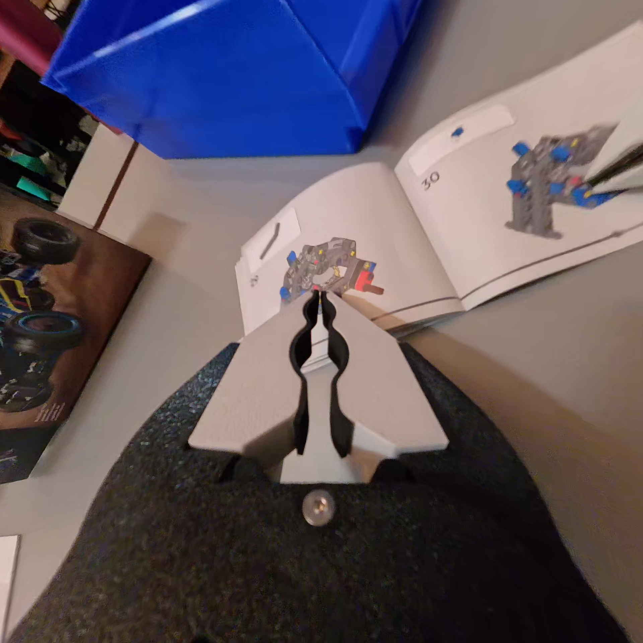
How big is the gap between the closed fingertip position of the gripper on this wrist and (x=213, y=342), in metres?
0.11

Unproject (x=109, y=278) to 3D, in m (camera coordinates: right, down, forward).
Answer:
(-0.198, -0.041, 0.253)

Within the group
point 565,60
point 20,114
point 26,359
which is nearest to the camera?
point 565,60

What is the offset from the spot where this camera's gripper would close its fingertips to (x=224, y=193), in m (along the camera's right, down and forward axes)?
(-0.091, -0.105, 0.100)

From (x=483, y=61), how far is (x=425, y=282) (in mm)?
152

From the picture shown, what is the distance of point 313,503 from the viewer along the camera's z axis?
0.05 m

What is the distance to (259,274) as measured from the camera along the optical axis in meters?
0.20

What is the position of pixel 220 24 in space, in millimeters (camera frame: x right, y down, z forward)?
(-48, -140, 127)

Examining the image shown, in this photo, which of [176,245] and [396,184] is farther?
[176,245]

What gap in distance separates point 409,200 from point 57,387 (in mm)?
343

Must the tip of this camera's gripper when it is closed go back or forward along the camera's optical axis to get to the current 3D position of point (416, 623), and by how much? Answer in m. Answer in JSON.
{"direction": "back", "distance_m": 0.115}

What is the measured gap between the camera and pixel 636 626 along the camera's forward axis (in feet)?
0.29

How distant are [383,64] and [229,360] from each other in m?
0.19

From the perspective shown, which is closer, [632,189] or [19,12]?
[632,189]

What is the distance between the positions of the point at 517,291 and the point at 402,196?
0.269 ft

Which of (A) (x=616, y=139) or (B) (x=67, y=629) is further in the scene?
(A) (x=616, y=139)

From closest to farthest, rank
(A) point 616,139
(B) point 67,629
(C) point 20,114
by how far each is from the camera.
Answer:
(B) point 67,629
(A) point 616,139
(C) point 20,114

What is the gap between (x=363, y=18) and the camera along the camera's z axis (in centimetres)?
15.0

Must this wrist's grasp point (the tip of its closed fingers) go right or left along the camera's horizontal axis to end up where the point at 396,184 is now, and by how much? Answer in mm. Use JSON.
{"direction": "right", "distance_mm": 46}

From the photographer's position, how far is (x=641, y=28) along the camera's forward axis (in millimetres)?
133

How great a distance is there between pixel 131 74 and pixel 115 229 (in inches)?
7.87

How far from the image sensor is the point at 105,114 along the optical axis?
0.842 ft

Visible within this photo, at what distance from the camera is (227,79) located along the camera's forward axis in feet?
0.53

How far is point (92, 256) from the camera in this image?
23.6 centimetres

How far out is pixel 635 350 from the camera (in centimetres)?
10.6

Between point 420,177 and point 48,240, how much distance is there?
10.93 inches

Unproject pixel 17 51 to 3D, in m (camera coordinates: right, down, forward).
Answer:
(-0.349, -0.310, 0.310)
